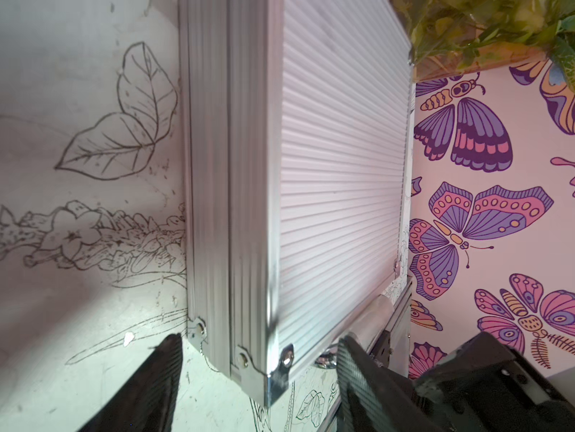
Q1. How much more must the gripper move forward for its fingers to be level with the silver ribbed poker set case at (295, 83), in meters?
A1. 0.038 m.

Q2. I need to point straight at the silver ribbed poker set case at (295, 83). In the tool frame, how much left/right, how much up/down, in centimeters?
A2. Right: 1.2 cm and up: 8.7 cm.

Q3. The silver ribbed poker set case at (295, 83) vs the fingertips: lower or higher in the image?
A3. Higher.

